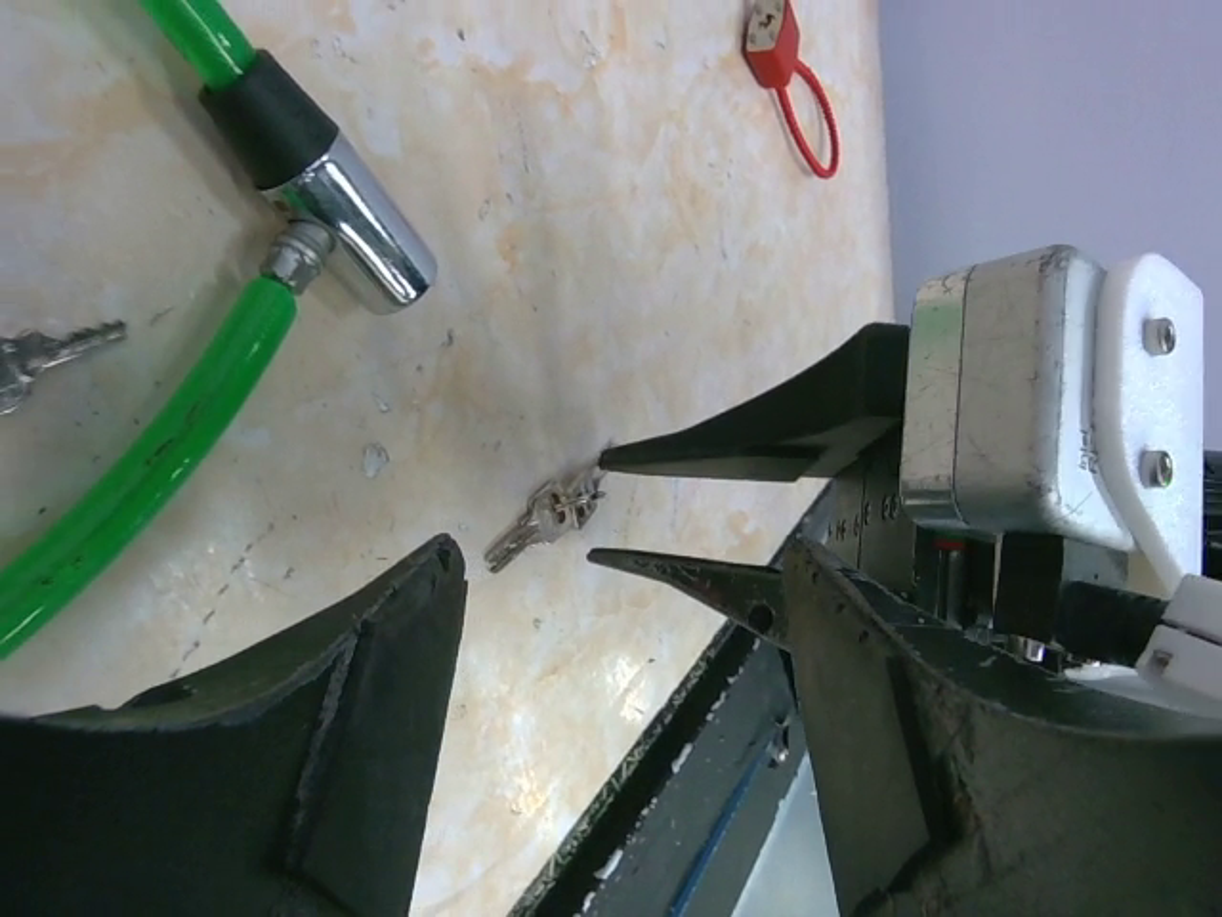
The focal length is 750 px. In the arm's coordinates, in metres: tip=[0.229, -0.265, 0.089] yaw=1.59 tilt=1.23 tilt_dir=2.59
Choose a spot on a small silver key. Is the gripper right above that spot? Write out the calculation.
Small silver key: at (31, 352)
Where the gripper would land: (369, 541)
Gap right in the picture: about -0.076 m
Gap up in the picture: about 0.036 m
Picture right, in the arm's axes = (cos(yaw), sin(yaw)) = (cos(1.59), sin(1.59)) = (-0.019, 1.000)
Picture up, in the arm's axes = (-sin(yaw), cos(yaw)) = (-1.000, -0.019)
Move = gap right * picture right + gap up * picture up = -0.076 * (-0.019, 1.000) + 0.036 * (-1.000, -0.019) = (-0.035, -0.077) m
Target = tip + move = (0.229, -0.265) + (-0.035, -0.077) = (0.194, -0.342) m
Distance to move = sqrt((-0.035)^2 + (-0.077)^2) = 0.085 m
Lined up (within 0.02 m)? 0.085 >= 0.02, so no
